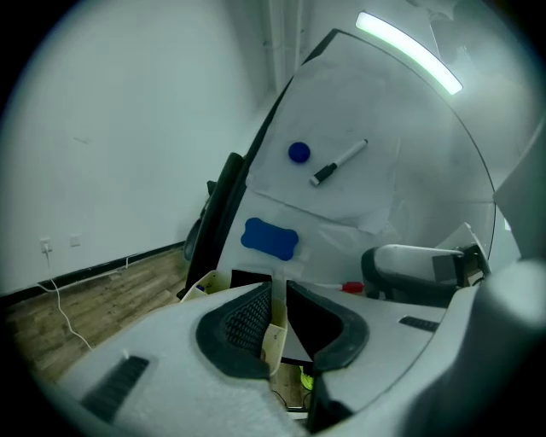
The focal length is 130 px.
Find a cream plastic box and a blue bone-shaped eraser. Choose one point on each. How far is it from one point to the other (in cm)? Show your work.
Cream plastic box: at (200, 287), depth ≈ 13.9 cm
Blue bone-shaped eraser: at (270, 239), depth ≈ 16.3 cm
Offset across the image ≈ 10.6 cm
Depth offset = 16.3 − 13.9 = 2.4 cm
Straight-line distance = √(offset across the image² + depth offset²) = √(10.6² + 2.4²) = 10.9 cm
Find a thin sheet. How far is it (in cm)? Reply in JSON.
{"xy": [341, 205], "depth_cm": 16.2}
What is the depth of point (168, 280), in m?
1.02
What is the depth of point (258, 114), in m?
1.79
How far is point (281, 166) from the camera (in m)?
0.16
